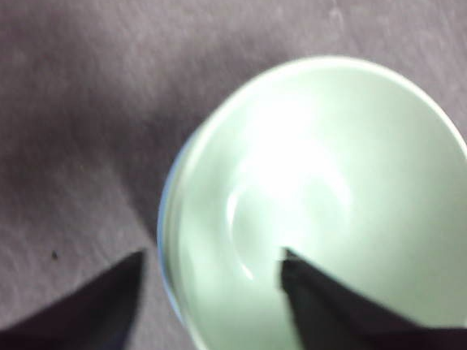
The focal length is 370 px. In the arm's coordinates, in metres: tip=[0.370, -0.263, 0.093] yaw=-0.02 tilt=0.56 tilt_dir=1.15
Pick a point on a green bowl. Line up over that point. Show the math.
Green bowl: pixel (330, 161)
Going straight down, the gripper lands at: (191, 256)
Gap right in the picture ~ 0.088 m
Gap up in the picture ~ 0.054 m
Picture right, in the arm's axes = (cos(yaw), sin(yaw)) = (cos(-0.02), sin(-0.02)) = (1.000, -0.020)
Picture up, in the arm's axes = (-sin(yaw), cos(yaw)) = (0.020, 1.000)
Move = gap right * picture right + gap up * picture up = 0.088 * (1.000, -0.020) + 0.054 * (0.020, 1.000) = (0.089, 0.052) m
Goal = tip + move = (0.370, -0.263) + (0.089, 0.052) = (0.459, -0.211) m
Distance to move = sqrt(0.089**2 + 0.052**2) = 0.103 m
Lined up before the move (within 0.02 m)? 0.103 >= 0.02, so no
